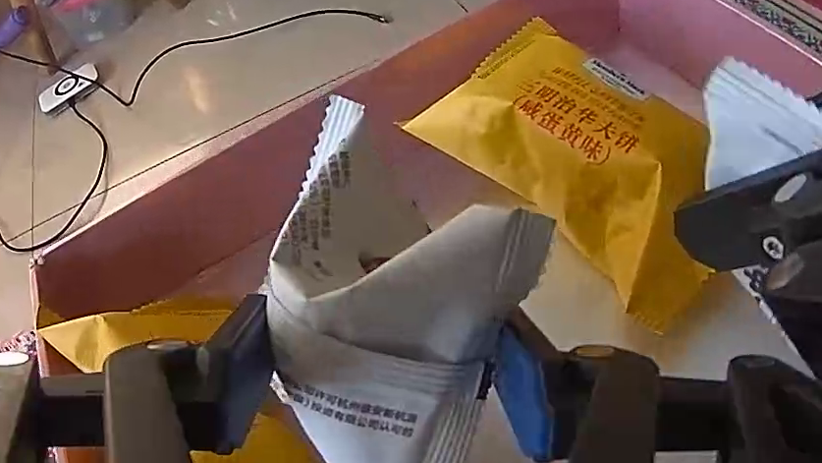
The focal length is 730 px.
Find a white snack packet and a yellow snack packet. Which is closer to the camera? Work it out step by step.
White snack packet: pixel (384, 315), depth ≈ 12.6 cm
Yellow snack packet: pixel (542, 119), depth ≈ 20.8 cm
Comparison: 12.6 < 20.8
Closer to the camera: white snack packet
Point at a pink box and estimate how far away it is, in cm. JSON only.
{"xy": [198, 230], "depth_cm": 25.1}
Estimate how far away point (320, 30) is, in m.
0.934
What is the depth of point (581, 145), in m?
0.199
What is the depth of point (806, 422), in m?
0.077
